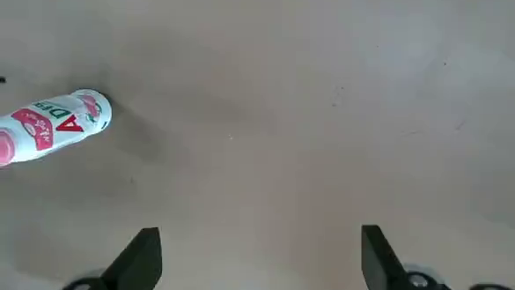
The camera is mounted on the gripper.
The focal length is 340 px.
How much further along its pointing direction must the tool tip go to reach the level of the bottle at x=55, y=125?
23.2 centimetres.
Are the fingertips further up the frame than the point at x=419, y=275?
Yes.
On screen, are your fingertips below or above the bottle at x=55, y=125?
Below.
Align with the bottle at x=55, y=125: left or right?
Left.
